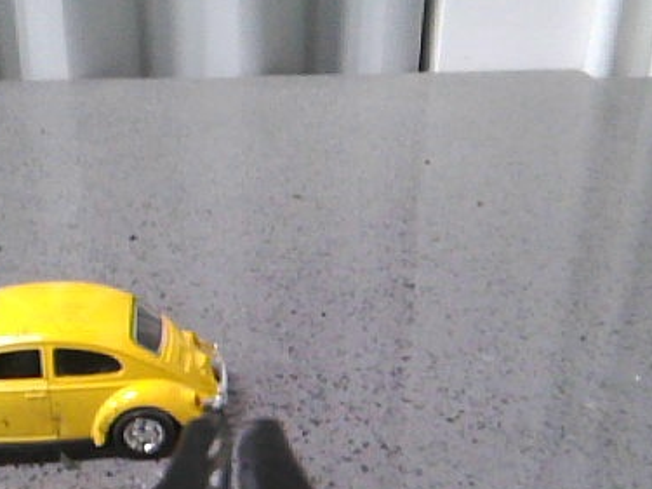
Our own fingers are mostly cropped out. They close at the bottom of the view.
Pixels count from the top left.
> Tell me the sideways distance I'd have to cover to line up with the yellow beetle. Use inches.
left: 1.9
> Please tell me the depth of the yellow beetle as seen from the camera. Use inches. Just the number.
9.4
